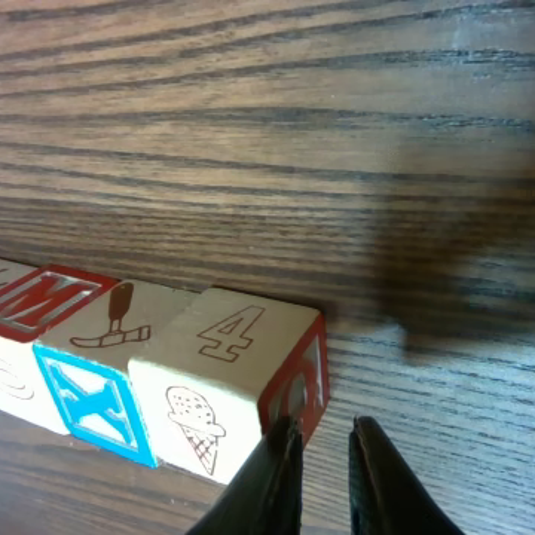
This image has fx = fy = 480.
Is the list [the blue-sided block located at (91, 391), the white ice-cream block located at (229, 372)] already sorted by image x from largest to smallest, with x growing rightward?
no
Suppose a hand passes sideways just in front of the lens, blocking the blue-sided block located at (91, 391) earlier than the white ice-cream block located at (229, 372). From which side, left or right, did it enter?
left
